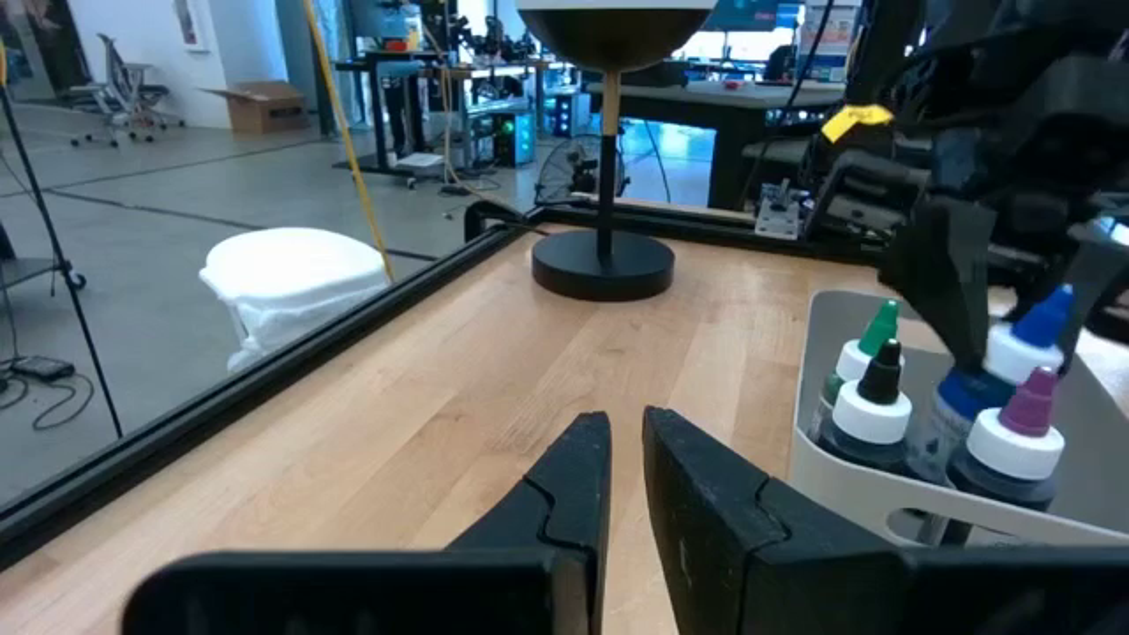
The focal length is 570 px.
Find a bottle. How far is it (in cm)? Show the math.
Pixel: (1020, 351)
Endpoints: (909, 463), (1071, 301)
Span in pixels = sqrt((1071 - 909)**2 + (463 - 301)**2) = 229 px
True span ~ 8.9 cm
Depth = focal length * true span / span in pixels = 570 * 8.9 / 229 = 22.2 cm
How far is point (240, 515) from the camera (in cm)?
30.2
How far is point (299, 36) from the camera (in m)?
5.430
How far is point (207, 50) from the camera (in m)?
5.181
